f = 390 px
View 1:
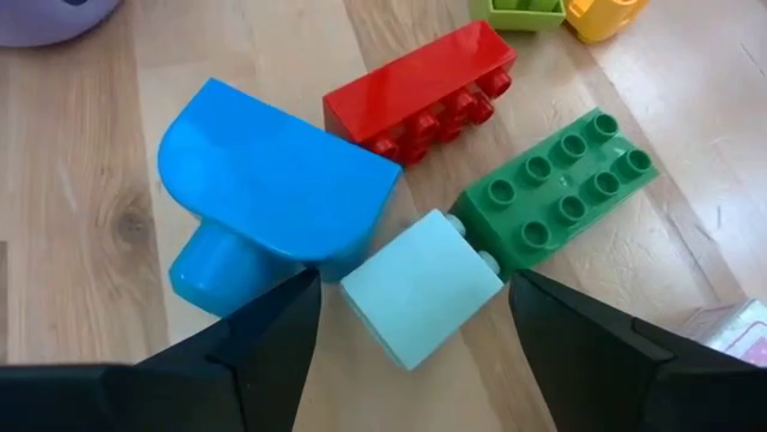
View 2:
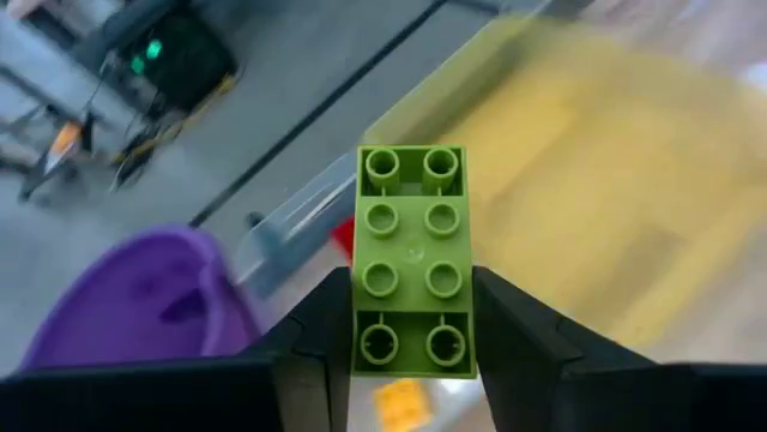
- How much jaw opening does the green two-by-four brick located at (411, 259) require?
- 1.2 inches
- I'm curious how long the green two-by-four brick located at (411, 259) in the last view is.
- 2.4 inches
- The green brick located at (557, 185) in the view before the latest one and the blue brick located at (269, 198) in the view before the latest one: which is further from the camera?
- the green brick
